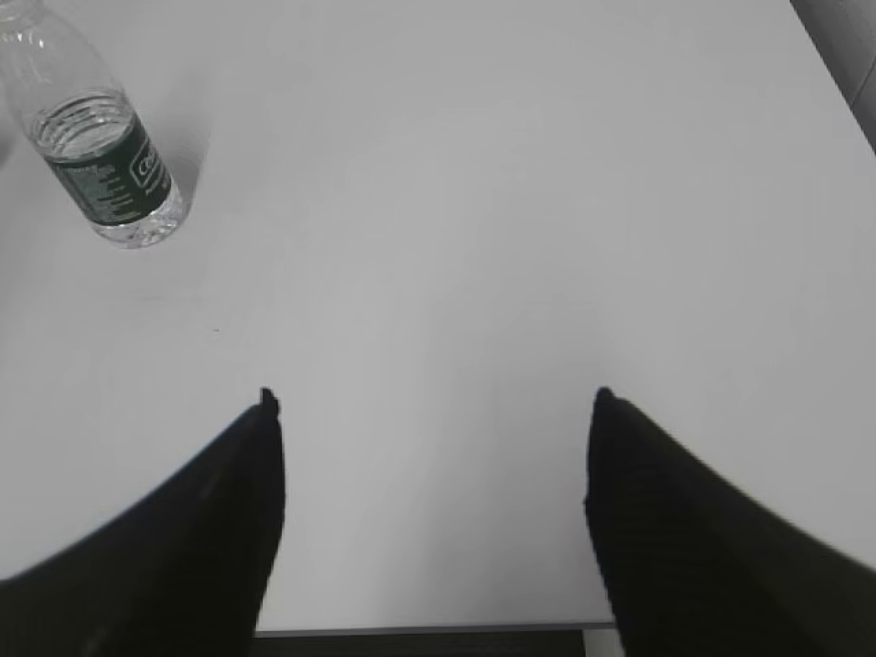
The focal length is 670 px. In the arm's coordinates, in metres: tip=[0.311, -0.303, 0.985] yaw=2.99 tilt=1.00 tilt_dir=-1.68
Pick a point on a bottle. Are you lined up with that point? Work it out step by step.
Bottle: at (96, 145)
Going straight down, the gripper lands at: (454, 624)
Error right in the picture ≈ -0.198 m
Error up in the picture ≈ 0.245 m
Picture right, in the arm's axes = (cos(yaw), sin(yaw)) = (cos(2.99), sin(2.99)) = (-0.989, 0.151)
Picture up, in the arm's axes = (-sin(yaw), cos(yaw)) = (-0.151, -0.989)
Move = error right · picture right + error up · picture up = -0.198 · (-0.989, 0.151) + 0.245 · (-0.151, -0.989) = (0.159, -0.272) m
Target = tip + move = (0.311, -0.303) + (0.159, -0.272) = (0.470, -0.575) m
Distance to move = √(0.159² + (-0.272)²) = 0.315 m
Lined up (within 0.02 m)? 0.315 ≥ 0.02, so no
